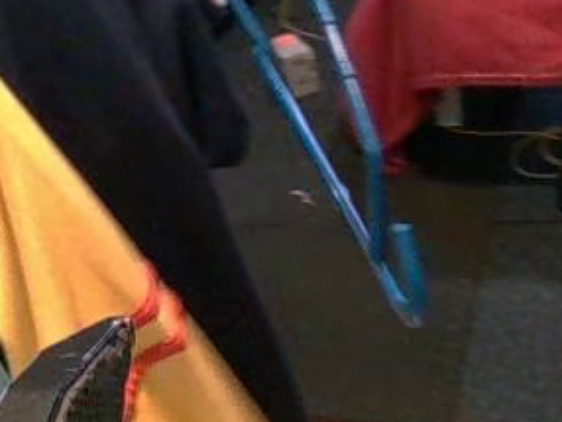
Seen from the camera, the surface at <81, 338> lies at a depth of 106mm.
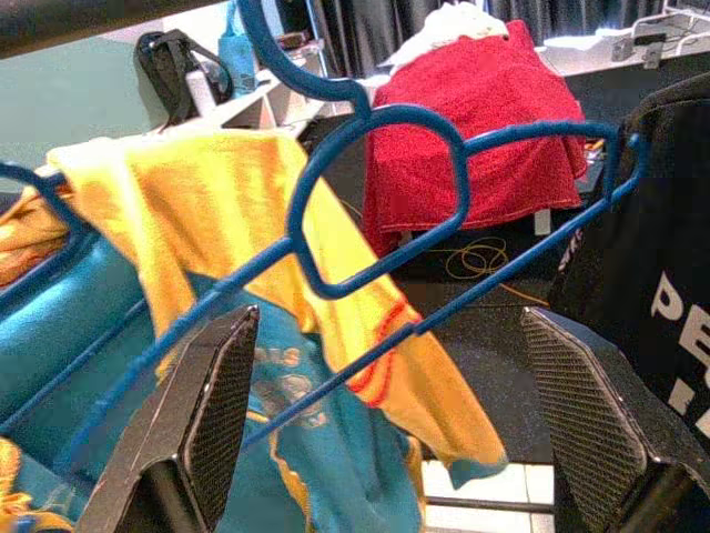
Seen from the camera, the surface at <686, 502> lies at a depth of 68mm.
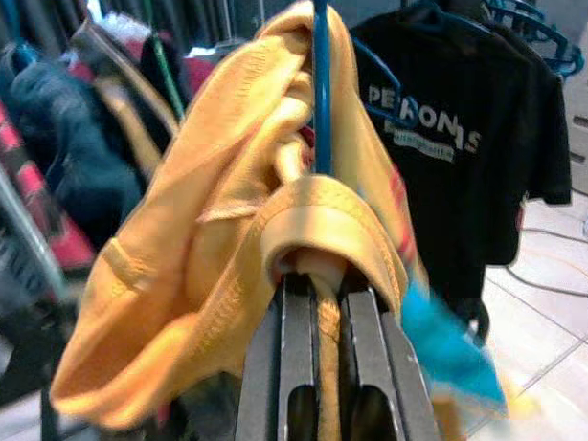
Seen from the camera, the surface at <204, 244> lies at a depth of 148mm.
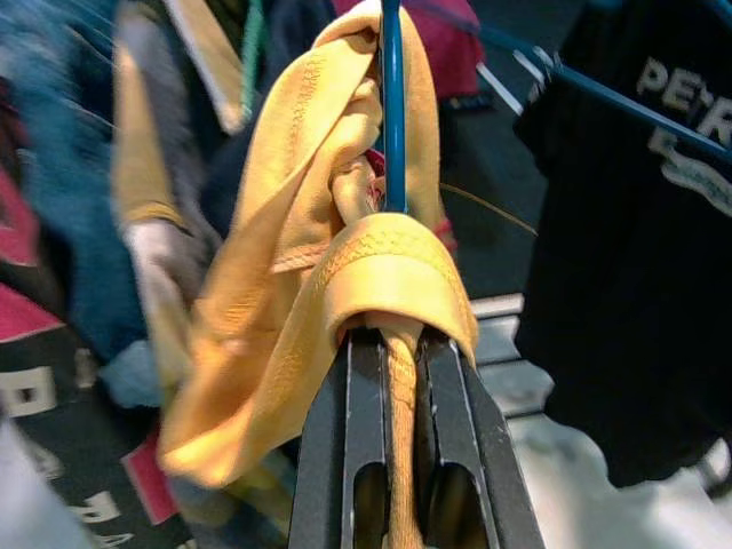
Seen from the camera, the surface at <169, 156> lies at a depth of 252mm.
